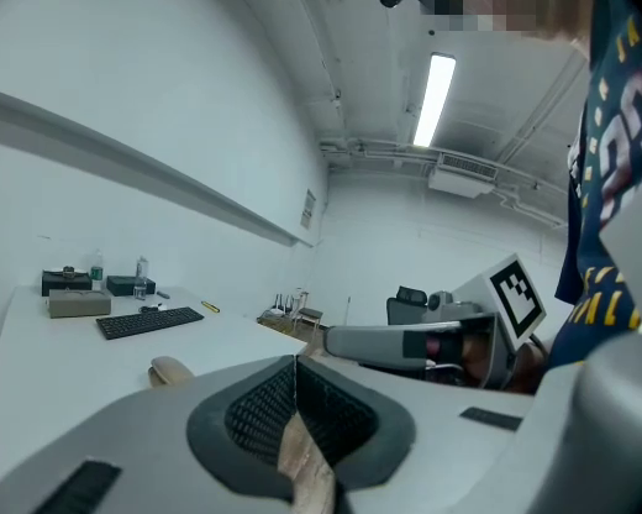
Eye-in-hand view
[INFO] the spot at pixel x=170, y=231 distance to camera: 0.97 metres.
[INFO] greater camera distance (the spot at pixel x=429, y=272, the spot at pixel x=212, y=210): The spot at pixel x=429, y=272.
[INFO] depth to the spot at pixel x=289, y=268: 2.80 metres.
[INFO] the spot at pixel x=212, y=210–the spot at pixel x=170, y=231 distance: 0.40 metres.
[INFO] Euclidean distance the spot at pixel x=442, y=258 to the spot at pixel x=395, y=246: 0.84 metres.
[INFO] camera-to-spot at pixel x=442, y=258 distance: 2.96 metres.
